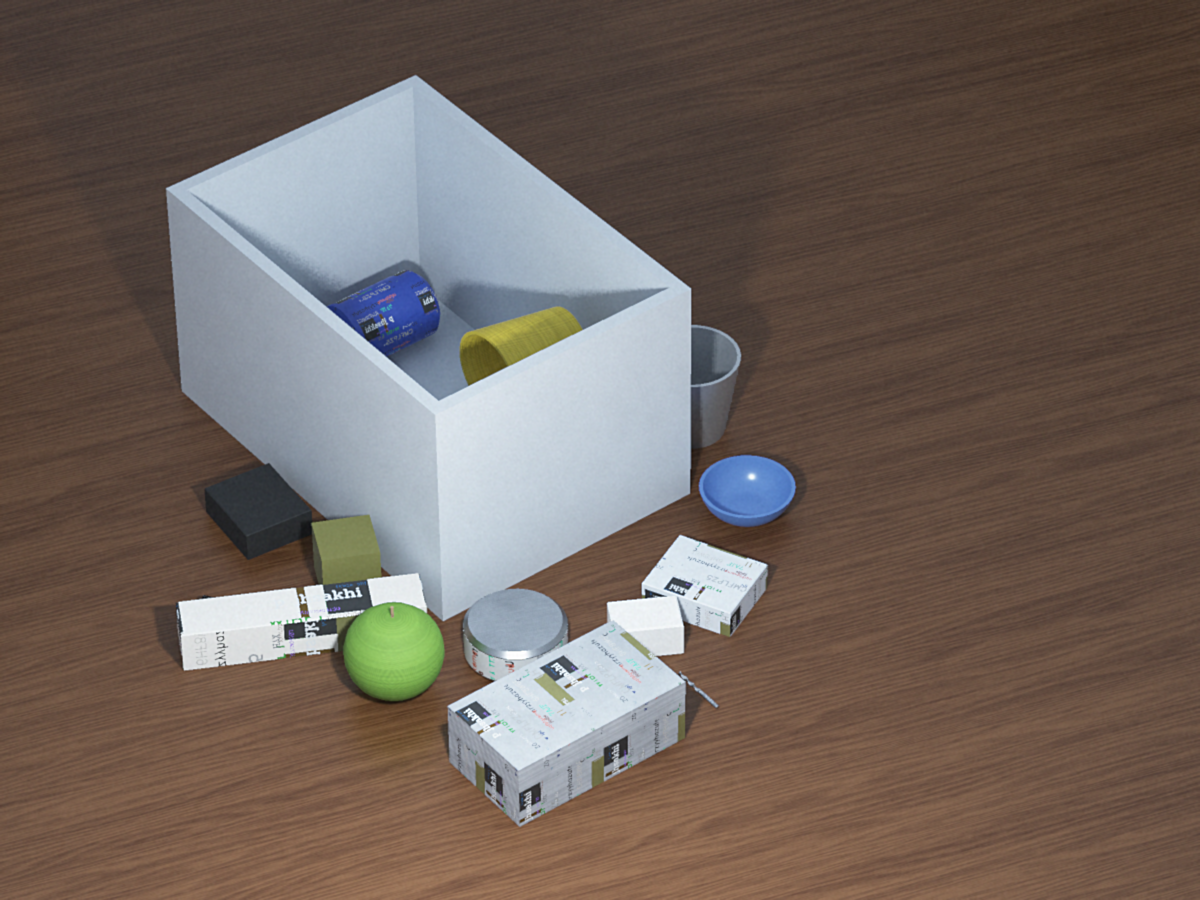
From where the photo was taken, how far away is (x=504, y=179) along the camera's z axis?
432.0 centimetres

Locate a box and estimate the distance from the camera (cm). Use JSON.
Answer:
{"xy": [258, 511], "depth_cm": 425.2}

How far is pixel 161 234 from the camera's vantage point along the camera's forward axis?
15.052 ft

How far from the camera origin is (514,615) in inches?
162.96

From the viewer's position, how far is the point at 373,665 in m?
4.067

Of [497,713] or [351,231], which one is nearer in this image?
[497,713]

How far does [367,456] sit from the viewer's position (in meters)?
4.175

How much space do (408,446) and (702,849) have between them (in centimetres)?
41.2

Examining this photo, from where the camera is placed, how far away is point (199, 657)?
413.6 cm

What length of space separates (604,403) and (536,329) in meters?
0.103

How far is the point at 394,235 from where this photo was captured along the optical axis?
446.8 centimetres

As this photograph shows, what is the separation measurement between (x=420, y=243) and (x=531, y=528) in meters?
0.397

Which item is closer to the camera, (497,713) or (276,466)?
(497,713)

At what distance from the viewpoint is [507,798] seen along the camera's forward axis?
13.116 ft

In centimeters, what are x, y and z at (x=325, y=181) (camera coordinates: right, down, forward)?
(-23.6, -23.1, 437.6)

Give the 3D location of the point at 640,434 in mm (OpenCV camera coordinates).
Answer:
(34, -13, 4224)

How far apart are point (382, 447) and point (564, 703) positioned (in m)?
0.281
